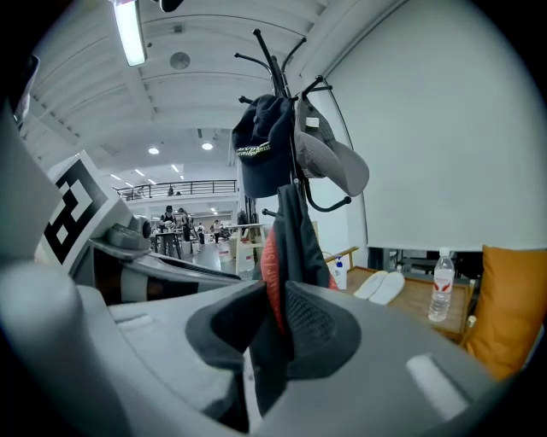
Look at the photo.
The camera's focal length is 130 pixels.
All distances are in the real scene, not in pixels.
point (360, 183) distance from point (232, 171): 7.4m
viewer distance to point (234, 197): 6.8m
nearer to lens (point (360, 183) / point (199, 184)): Point (360, 183)
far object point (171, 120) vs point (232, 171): Point (232, 171)
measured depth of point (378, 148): 0.7m
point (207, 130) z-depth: 4.3m
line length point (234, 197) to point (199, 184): 2.1m
